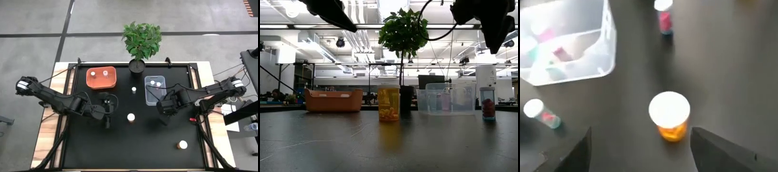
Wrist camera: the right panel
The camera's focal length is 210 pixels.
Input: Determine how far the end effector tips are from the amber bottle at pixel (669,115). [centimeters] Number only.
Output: 13.8
